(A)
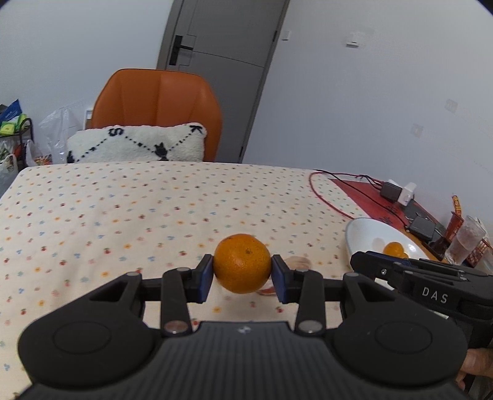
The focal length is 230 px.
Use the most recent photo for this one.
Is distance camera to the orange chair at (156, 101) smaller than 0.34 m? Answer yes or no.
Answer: No.
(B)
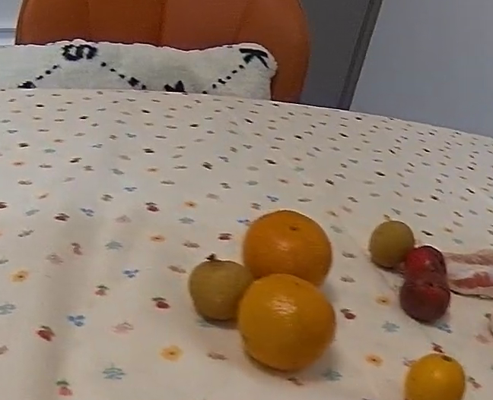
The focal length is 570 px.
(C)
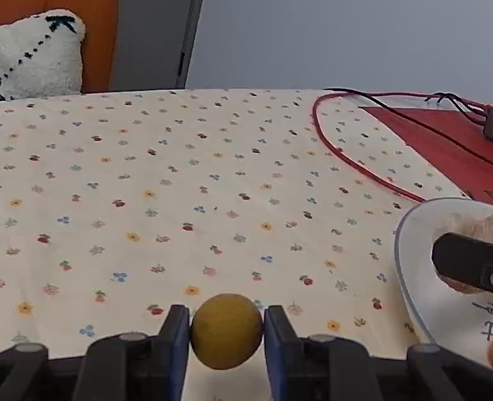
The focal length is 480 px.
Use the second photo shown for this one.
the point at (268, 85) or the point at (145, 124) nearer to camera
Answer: The point at (145, 124).
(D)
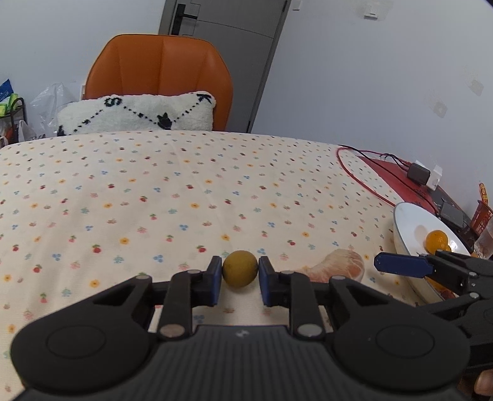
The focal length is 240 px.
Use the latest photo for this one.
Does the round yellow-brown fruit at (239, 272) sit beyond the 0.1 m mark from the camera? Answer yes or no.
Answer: Yes.
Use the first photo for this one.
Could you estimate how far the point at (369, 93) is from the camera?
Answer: 0.891 m.
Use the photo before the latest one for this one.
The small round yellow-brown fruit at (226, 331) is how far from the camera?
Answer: 0.144 m.
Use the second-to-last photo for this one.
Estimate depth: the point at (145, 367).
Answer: 0.101 m.
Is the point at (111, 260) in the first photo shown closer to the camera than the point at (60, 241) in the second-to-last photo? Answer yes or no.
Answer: Yes.
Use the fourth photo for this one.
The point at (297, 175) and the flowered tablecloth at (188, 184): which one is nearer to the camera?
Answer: The flowered tablecloth at (188, 184).
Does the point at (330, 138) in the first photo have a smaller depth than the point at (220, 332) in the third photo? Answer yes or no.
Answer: No.
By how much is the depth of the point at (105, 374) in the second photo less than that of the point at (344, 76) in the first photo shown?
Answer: 0.811 m.
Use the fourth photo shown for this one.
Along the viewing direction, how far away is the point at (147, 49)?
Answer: 0.588 m.
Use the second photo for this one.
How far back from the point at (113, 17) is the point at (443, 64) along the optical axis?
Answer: 0.740 m.
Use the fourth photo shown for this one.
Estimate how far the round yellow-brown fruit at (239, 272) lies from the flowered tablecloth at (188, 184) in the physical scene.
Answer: 0.141 m.
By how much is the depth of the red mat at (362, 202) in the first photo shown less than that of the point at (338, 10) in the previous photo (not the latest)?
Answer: 0.671 m.
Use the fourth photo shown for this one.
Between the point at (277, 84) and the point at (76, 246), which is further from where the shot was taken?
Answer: The point at (277, 84).
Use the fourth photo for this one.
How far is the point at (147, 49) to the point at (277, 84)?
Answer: 1.191 m.
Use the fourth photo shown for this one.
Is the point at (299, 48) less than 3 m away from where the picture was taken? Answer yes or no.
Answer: Yes.
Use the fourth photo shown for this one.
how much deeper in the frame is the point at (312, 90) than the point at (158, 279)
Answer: 1.109 m.
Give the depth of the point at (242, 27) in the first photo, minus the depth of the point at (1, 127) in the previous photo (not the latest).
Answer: 1.026 m.
